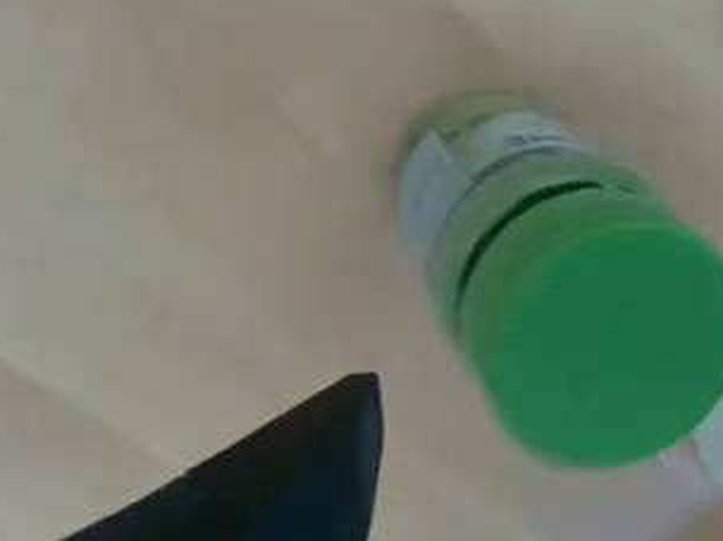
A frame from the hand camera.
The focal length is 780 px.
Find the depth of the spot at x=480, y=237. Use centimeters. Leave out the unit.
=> 12.4
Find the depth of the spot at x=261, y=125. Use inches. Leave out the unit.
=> 7.1
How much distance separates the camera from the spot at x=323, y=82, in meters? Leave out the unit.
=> 0.178
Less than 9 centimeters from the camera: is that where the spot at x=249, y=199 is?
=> no
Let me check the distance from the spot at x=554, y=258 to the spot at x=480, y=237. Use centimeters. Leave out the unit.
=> 2.0
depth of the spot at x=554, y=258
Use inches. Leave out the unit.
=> 4.2
